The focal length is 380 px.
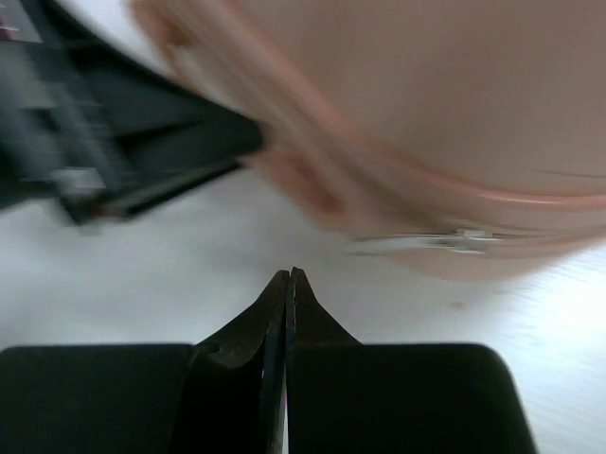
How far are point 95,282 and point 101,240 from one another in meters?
0.032

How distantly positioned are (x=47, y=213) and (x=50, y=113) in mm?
201

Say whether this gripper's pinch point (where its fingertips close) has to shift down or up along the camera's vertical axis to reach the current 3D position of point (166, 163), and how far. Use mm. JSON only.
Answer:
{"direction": "up", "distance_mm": 47}

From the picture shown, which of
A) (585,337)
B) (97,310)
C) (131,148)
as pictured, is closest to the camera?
(131,148)

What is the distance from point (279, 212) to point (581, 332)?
19.2 centimetres

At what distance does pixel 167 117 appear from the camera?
0.529ft

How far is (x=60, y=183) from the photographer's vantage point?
133 mm

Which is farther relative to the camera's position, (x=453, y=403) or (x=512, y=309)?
(x=512, y=309)

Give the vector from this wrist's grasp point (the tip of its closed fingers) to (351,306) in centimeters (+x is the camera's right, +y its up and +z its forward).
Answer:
(3.4, -2.8, 7.9)

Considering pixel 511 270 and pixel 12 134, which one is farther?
pixel 511 270

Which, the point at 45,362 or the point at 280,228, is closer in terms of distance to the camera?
the point at 45,362

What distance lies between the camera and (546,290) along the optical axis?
21.4cm

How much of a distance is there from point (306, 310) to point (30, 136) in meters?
0.115

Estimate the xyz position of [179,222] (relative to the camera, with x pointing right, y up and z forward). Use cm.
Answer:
(-9.1, 0.5, 27.2)

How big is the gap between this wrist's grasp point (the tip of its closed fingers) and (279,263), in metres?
0.099

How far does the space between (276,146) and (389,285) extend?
0.367ft

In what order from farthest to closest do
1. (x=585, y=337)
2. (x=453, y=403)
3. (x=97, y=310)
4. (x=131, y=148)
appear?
(x=97, y=310) → (x=585, y=337) → (x=131, y=148) → (x=453, y=403)

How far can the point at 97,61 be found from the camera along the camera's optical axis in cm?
15.1

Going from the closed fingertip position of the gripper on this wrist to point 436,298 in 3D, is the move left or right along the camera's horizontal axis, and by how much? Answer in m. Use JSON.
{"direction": "right", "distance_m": 0.083}

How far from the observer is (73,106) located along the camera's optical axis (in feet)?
0.448

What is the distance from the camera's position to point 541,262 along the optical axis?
219 millimetres

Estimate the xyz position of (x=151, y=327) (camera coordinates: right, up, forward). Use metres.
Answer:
(-0.101, -0.064, 0.244)

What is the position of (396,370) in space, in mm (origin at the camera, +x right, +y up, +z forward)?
(8, -12, 32)

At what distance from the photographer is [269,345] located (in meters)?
0.077

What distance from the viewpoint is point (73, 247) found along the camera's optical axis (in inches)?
10.97

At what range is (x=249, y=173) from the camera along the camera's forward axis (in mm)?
279

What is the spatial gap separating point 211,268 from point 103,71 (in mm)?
138
